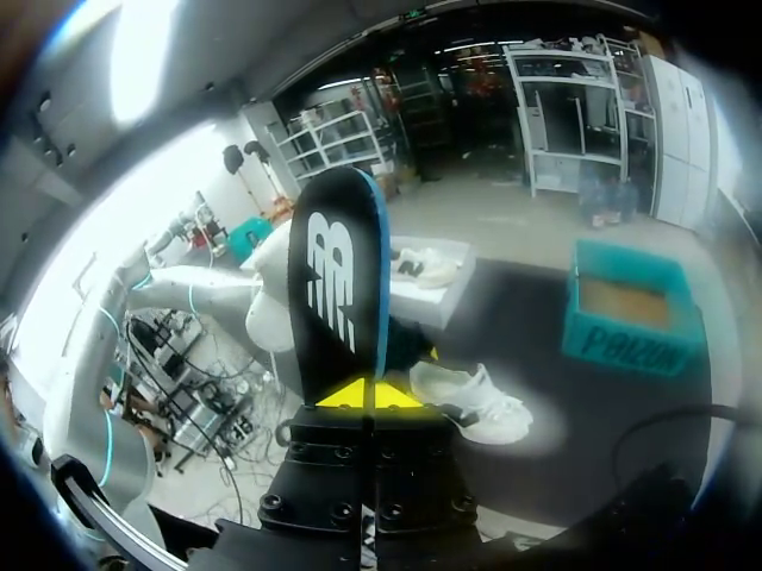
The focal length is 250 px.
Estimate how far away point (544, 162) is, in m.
2.11
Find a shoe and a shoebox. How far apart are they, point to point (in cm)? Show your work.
Shoe: pixel (426, 268), depth ~ 80.3 cm
Shoebox: pixel (413, 303), depth ~ 68.5 cm
Gap in the image plane ~ 12.4 cm
Depth gap = 80.3 - 68.5 = 11.8 cm
Total distance = sqrt(gap in the image plane**2 + depth gap**2) = sqrt(12.4**2 + 11.8**2) = 17.1 cm
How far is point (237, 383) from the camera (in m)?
1.75
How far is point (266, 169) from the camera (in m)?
4.13
